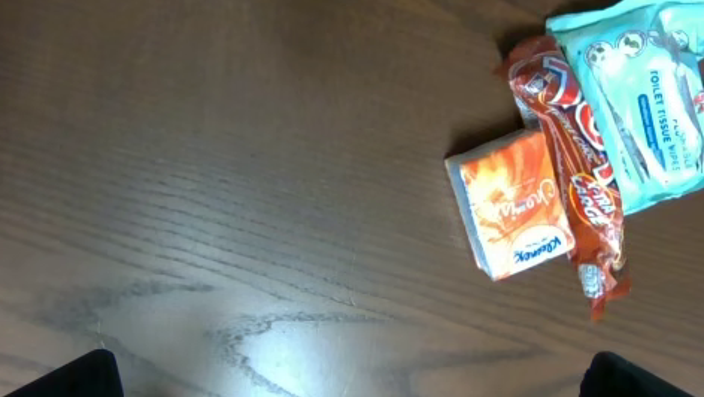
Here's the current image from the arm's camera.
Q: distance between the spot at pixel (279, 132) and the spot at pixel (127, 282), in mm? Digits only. 124
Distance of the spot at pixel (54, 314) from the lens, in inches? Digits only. 10.9
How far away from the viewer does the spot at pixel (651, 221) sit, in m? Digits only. 0.309
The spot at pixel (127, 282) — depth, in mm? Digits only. 278
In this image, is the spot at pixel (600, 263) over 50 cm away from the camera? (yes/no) No.
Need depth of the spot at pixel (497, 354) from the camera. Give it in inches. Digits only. 12.4
